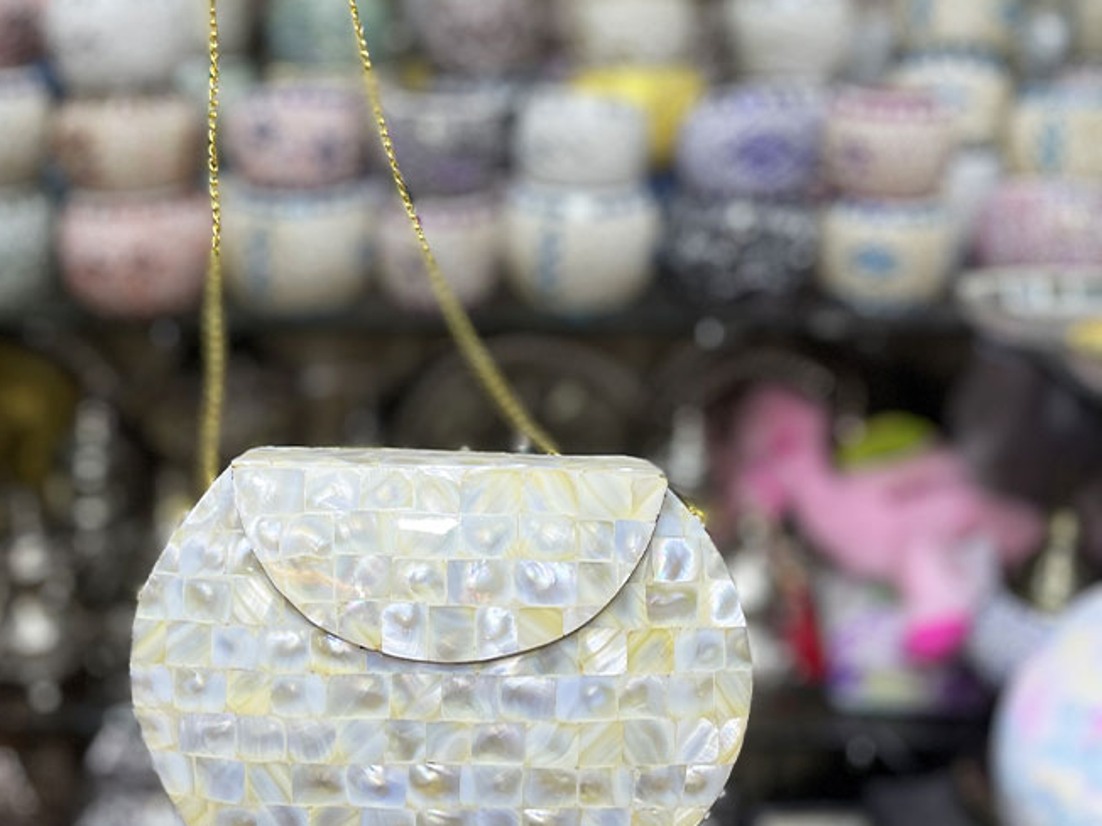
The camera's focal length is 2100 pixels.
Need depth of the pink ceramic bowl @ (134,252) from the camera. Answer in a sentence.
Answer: In camera coordinates, the pink ceramic bowl @ (134,252) has a depth of 1.22 meters.
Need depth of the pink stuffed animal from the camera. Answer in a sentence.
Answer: In camera coordinates, the pink stuffed animal has a depth of 1.29 meters.
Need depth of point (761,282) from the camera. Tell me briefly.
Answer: In camera coordinates, point (761,282) has a depth of 1.24 meters.
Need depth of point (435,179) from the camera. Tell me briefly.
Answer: In camera coordinates, point (435,179) has a depth of 1.21 meters.
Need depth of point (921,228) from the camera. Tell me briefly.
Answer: In camera coordinates, point (921,228) has a depth of 1.21 meters.
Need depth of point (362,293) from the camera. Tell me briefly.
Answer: In camera coordinates, point (362,293) has a depth of 1.27 meters.
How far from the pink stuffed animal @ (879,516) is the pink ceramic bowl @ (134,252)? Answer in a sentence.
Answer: The Euclidean distance from the pink ceramic bowl @ (134,252) to the pink stuffed animal @ (879,516) measures 0.48 meters.
